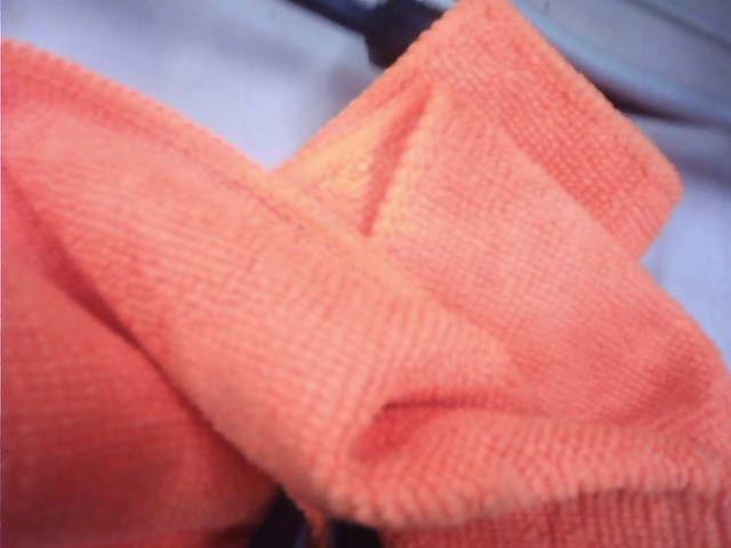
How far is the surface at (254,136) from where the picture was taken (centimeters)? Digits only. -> 11
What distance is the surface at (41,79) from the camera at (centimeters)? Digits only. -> 10
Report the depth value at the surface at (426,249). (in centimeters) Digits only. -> 10
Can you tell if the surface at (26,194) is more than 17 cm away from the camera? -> no
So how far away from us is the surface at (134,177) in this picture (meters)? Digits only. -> 0.09
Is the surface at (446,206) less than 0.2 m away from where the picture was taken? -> yes
